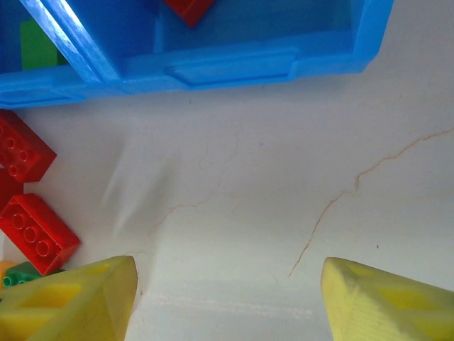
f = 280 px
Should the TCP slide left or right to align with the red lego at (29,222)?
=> left
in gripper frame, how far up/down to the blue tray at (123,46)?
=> Up by 0.064 m.
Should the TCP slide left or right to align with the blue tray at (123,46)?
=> left
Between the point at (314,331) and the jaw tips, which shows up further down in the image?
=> The point at (314,331).
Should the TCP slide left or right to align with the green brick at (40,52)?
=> left
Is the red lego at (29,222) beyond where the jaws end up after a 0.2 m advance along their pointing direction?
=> No.
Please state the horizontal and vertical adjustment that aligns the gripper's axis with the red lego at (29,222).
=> Left by 0.164 m; down by 0.067 m.
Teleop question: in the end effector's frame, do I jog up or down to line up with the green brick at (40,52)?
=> Up.
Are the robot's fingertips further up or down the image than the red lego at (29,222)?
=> Down.
